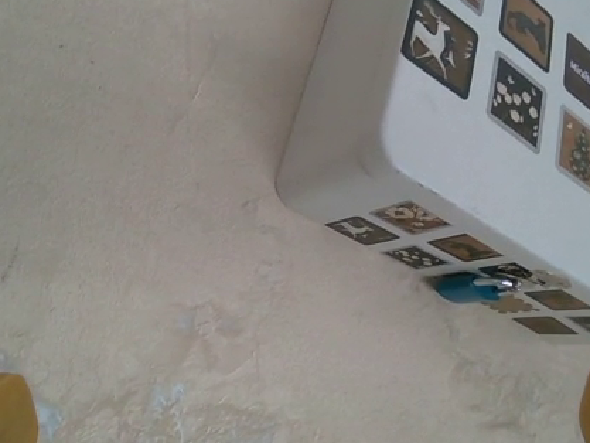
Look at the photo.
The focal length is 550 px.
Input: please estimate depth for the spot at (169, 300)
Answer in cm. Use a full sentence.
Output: The z-distance from the camera to the spot at (169, 300) is 23.7 centimetres.
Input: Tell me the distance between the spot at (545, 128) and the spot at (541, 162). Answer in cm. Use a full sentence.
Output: The vector from the spot at (545, 128) to the spot at (541, 162) has a length of 1.9 centimetres.
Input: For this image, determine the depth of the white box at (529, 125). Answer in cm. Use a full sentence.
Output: Looking through the camera, the white box at (529, 125) is about 25.7 centimetres away.
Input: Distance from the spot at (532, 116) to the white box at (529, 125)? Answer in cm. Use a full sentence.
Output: In the real scene, the white box at (529, 125) and the spot at (532, 116) are separated by 0.5 centimetres, point to point.
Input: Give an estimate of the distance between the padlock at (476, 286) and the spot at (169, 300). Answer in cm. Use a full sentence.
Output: The vector from the padlock at (476, 286) to the spot at (169, 300) has a length of 15.9 centimetres.
